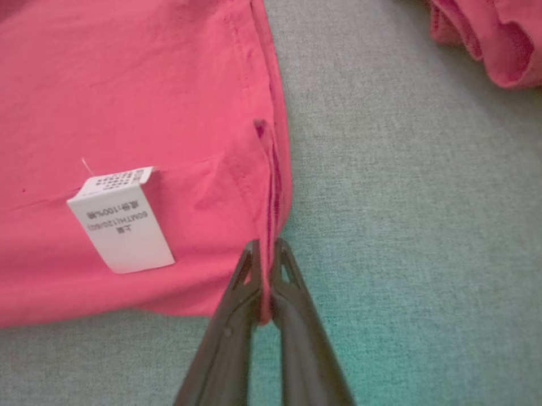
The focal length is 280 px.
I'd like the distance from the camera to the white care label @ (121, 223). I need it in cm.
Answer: 10.0 cm.
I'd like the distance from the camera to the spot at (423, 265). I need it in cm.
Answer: 11.9 cm.
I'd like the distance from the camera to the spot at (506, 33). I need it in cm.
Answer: 13.2 cm.
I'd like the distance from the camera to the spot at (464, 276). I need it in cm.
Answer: 11.7 cm.
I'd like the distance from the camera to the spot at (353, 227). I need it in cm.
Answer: 12.6 cm.
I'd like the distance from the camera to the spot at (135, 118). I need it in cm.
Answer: 14.7 cm.
